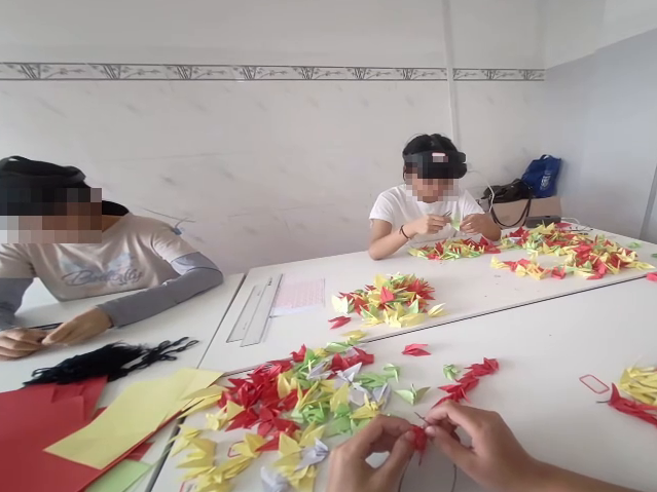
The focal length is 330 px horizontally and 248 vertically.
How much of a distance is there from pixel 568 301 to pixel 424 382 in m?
0.402

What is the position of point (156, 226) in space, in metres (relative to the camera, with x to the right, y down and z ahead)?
(-0.476, -0.077, 1.201)

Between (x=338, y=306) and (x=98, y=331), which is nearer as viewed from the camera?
(x=338, y=306)

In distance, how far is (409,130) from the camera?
193.8 cm

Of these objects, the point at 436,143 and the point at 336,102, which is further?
the point at 336,102

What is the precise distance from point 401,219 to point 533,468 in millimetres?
968

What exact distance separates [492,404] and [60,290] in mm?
1325

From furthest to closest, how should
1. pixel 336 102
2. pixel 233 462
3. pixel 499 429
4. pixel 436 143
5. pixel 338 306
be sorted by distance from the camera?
pixel 336 102 → pixel 436 143 → pixel 338 306 → pixel 233 462 → pixel 499 429

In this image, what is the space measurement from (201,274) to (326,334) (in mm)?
539

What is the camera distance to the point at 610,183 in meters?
1.433

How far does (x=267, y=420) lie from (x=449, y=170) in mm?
880

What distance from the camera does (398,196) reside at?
44.85 inches

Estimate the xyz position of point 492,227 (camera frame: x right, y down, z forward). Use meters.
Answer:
(0.578, -0.089, 1.055)

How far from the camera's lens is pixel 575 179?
1715 mm

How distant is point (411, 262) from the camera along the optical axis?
100.8 cm

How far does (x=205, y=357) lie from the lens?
2.352 feet

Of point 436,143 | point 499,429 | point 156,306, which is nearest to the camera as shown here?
point 499,429

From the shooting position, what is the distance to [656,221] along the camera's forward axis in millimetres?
1214

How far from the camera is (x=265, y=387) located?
551 mm

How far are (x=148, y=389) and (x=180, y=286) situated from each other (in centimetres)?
43.1

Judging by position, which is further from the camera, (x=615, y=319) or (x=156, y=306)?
(x=156, y=306)

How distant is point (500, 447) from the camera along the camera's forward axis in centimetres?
28.0

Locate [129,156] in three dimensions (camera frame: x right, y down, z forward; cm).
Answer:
(-95.7, -61.4, 213.1)
